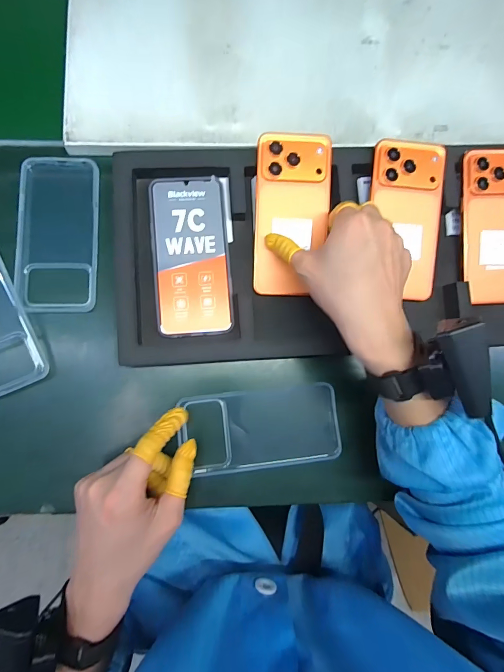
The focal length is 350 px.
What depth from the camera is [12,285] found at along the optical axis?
0.334m

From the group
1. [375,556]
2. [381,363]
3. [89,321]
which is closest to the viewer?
[381,363]

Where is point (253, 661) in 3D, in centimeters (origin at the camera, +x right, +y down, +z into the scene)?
(0.0, 25.1, 27.6)

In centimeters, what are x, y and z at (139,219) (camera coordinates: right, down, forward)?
(-12.1, -12.5, 36.4)

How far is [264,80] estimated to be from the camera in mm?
388

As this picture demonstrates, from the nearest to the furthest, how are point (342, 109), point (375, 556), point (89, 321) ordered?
1. point (89, 321)
2. point (342, 109)
3. point (375, 556)

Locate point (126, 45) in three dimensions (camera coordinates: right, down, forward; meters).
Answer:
(-0.139, -0.320, 0.369)

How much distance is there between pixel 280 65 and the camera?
1.290 feet

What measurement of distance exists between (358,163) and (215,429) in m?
0.319

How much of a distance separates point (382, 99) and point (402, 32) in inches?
3.81

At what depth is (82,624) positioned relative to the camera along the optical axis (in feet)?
0.896

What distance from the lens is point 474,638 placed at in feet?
0.866

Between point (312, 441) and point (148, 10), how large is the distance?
0.510m

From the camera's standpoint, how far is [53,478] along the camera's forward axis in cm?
34.8

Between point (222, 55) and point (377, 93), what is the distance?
183 millimetres

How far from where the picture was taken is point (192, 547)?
410mm

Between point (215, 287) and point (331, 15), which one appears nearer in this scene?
point (215, 287)

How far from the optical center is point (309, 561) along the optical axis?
41.5cm

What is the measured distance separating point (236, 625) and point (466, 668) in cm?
16.8

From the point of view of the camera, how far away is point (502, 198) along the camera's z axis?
0.394 m

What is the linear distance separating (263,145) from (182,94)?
117mm

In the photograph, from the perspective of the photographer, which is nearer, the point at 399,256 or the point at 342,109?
the point at 399,256

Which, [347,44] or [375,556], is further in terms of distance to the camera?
[375,556]
